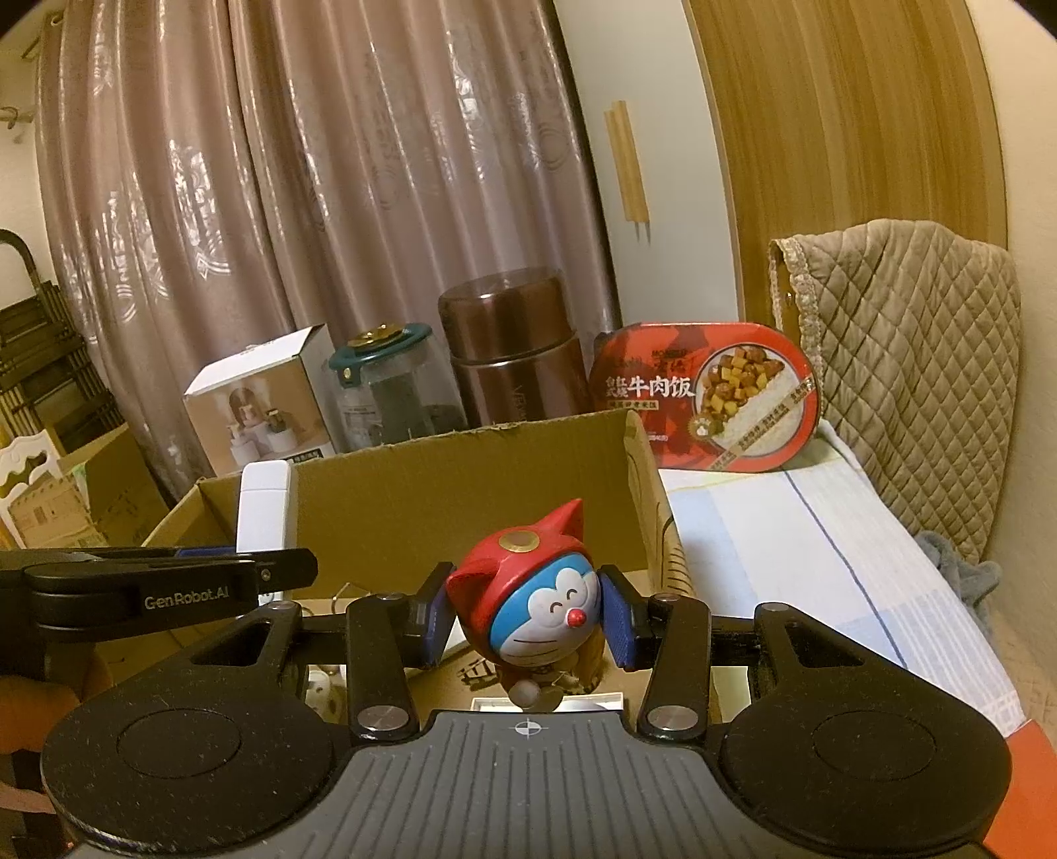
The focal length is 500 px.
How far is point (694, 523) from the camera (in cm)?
37.3
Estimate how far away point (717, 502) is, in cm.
39.0
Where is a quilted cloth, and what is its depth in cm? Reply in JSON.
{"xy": [908, 308], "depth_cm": 40.6}
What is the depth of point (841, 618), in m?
0.258
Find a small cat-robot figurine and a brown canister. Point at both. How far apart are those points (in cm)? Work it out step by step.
Small cat-robot figurine: pixel (526, 589), depth ≈ 11.8 cm
Brown canister: pixel (512, 338), depth ≈ 38.3 cm
Difference across the image ≈ 12.6 cm
Depth difference = 38.3 - 11.8 = 26.5 cm
Distance = √(difference across the image² + depth difference²) = √(12.6² + 26.5²) = 29.3 cm
